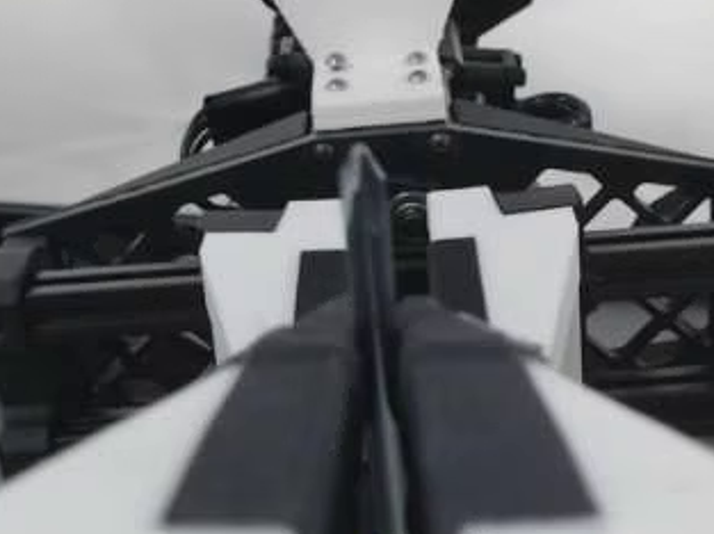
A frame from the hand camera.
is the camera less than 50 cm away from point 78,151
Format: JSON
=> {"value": false}
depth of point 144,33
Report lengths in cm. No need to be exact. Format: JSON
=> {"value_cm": 94}
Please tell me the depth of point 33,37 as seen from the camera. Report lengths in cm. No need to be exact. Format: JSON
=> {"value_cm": 92}
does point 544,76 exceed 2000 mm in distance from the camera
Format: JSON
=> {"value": false}
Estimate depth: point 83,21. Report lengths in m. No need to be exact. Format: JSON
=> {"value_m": 0.93}
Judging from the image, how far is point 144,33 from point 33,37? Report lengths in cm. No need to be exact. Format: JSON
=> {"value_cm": 7}
